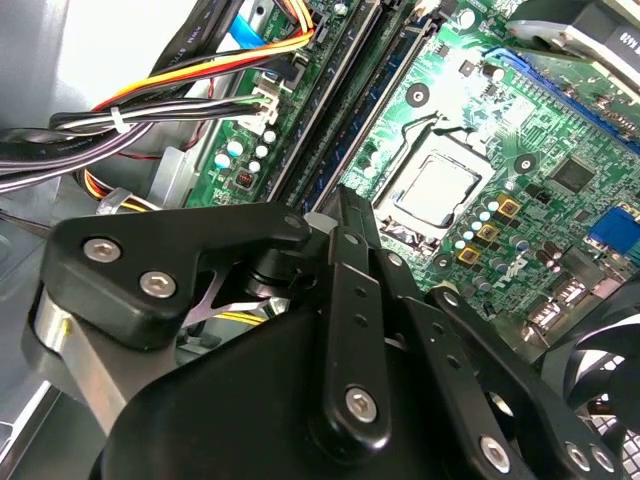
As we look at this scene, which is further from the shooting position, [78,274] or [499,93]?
[499,93]

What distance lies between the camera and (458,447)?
0.068 meters

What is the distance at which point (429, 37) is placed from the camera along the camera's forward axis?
181 mm

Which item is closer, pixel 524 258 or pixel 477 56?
pixel 477 56

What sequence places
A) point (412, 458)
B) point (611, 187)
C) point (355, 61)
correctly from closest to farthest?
point (412, 458)
point (355, 61)
point (611, 187)

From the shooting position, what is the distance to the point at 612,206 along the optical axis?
23.5 centimetres

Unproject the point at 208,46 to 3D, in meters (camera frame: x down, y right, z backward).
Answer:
(-0.068, -0.039, -0.140)

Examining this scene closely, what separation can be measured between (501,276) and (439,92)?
131mm

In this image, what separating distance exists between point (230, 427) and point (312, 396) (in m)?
0.015

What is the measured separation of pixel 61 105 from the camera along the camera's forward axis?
210 mm

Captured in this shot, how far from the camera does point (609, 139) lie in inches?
8.41

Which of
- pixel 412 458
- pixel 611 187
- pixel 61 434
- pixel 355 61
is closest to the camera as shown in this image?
pixel 412 458

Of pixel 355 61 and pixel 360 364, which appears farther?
pixel 355 61

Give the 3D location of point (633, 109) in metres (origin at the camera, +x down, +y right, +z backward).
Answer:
(-0.047, 0.116, -0.145)

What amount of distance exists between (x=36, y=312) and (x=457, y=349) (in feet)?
0.303

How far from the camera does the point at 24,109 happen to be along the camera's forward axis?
0.673 feet

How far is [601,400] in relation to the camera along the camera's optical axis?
0.207m

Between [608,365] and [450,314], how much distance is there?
14.5 centimetres

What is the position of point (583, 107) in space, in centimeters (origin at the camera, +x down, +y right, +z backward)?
(-6.4, 13.1, -19.4)

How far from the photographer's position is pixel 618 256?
233 mm

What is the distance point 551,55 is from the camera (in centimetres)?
14.9

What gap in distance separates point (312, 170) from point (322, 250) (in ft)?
0.310

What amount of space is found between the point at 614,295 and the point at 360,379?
196 millimetres
